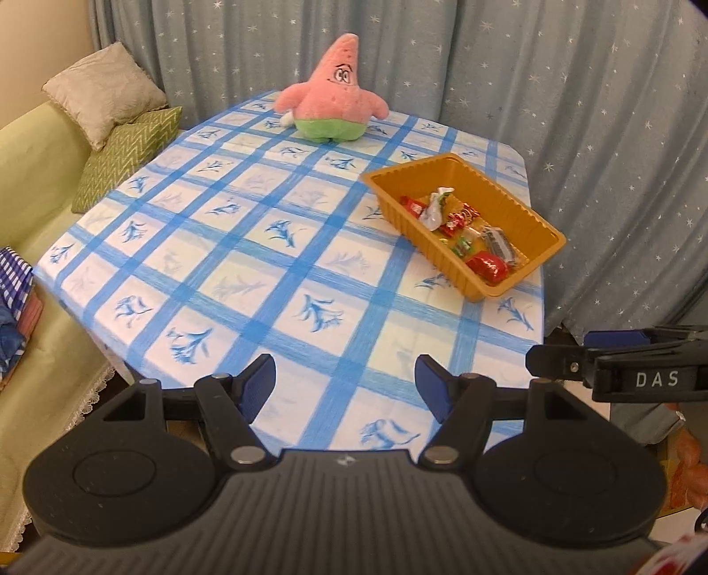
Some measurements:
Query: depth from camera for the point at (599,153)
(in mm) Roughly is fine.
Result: Looks like 720 mm.
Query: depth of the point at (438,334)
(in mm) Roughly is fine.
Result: Its depth is about 384 mm.
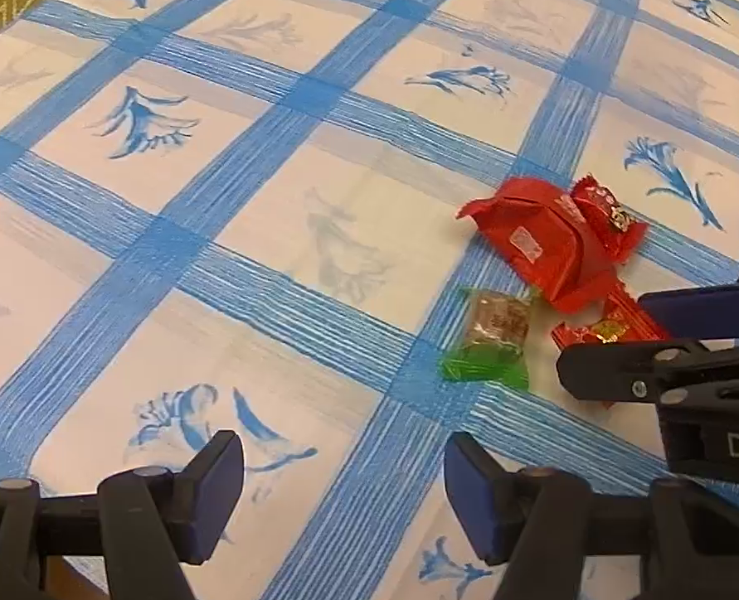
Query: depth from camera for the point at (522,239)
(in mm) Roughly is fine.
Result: Looks like 230 mm.
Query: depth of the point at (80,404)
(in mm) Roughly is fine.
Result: Its depth is about 194 mm.
